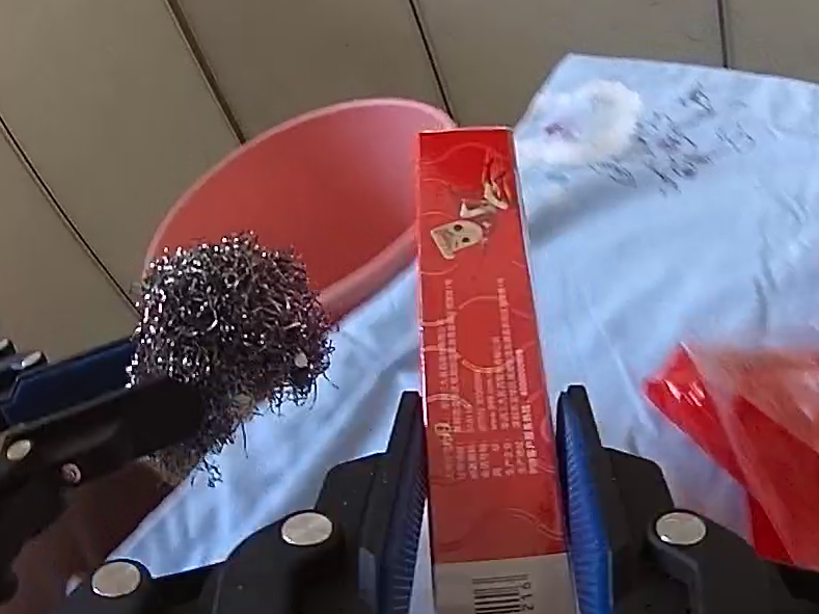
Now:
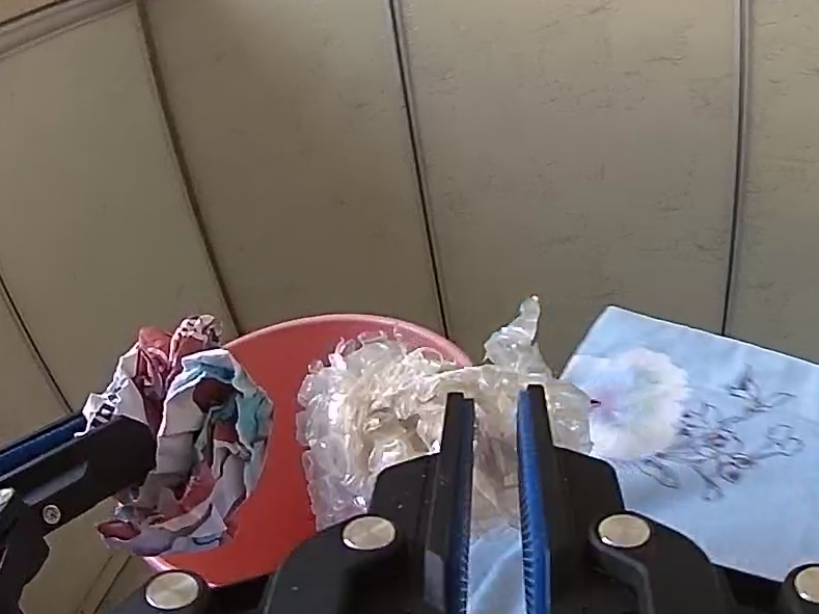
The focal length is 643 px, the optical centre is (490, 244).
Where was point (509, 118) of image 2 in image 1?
out of view
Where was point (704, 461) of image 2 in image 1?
[658, 161]
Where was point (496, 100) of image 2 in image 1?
out of view
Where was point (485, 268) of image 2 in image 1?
[489, 87]
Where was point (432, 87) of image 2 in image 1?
out of view
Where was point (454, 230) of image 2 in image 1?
[454, 54]
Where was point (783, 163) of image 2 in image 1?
out of view
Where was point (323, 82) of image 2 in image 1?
out of view
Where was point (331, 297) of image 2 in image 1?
hidden
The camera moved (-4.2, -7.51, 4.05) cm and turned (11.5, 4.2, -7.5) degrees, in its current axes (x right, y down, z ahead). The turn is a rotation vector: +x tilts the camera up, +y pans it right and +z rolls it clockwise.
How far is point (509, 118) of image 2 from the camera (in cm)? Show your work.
In image 1: out of view, so can't triangulate
Estimated depth: about 75.3 cm
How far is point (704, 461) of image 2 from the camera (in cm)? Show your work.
In image 1: (658, 161)
Lens distortion: too large to triangulate
Estimated depth: about 29.7 cm
